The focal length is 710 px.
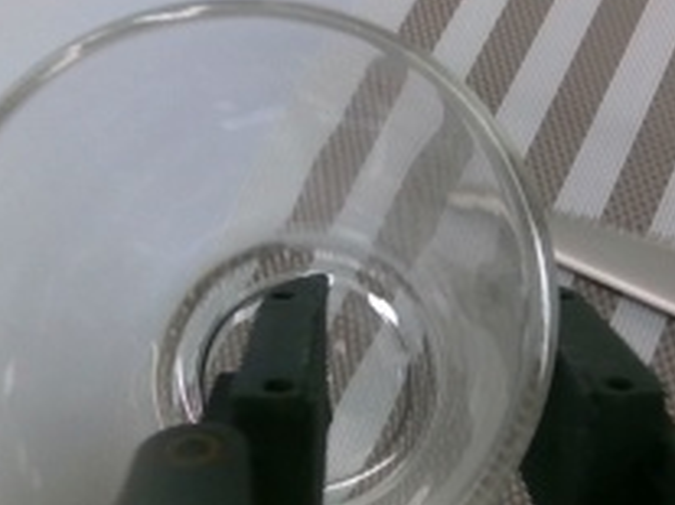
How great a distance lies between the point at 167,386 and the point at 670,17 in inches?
6.28

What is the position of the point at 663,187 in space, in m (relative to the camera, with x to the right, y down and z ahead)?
(0.079, -0.016, 0.171)

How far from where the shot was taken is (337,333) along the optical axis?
163 mm

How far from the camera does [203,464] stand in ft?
0.23

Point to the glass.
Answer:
[226, 285]

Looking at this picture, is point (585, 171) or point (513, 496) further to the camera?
point (585, 171)

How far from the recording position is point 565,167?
17.5 centimetres

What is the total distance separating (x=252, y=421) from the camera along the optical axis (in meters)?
0.08

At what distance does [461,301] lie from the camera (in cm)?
15.6

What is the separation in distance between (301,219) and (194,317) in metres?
0.04

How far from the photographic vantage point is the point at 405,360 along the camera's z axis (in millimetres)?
159

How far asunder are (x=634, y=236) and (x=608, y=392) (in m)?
0.10

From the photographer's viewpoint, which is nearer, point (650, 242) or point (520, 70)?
point (650, 242)

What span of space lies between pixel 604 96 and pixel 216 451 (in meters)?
0.15

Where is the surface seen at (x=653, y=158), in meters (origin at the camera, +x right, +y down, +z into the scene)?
(0.078, -0.023, 0.174)

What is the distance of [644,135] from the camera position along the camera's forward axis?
176 millimetres

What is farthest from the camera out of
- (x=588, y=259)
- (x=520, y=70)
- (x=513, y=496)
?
(x=520, y=70)

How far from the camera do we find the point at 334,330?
0.16m
